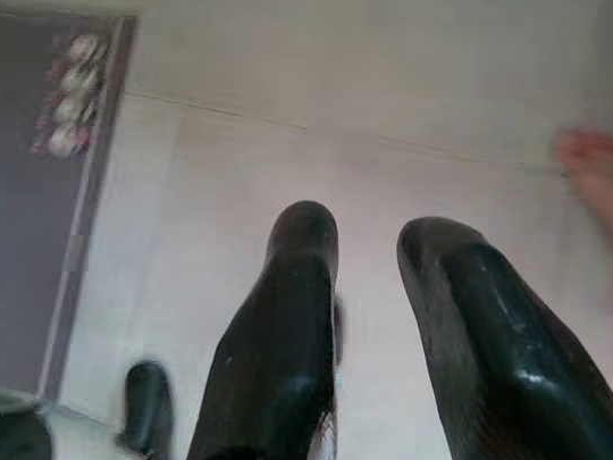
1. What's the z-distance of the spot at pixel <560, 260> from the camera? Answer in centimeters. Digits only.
61.5
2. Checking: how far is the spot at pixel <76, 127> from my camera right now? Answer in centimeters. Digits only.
71.3
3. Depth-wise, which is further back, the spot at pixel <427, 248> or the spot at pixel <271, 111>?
spot at pixel <271, 111>
